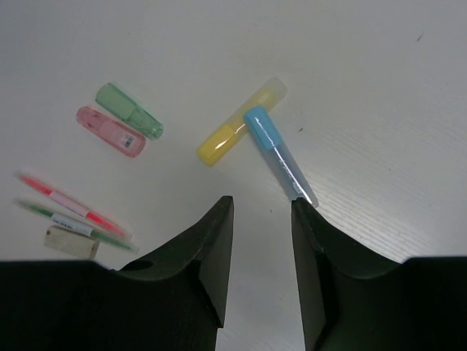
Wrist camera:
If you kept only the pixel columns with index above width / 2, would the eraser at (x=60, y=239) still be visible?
no
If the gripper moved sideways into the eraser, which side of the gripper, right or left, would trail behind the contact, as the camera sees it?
right
